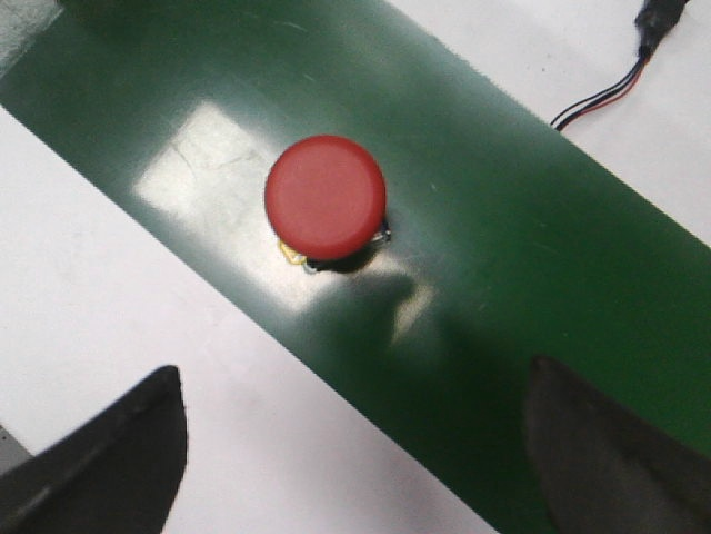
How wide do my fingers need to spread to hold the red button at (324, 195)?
33 mm
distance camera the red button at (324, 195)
150 mm
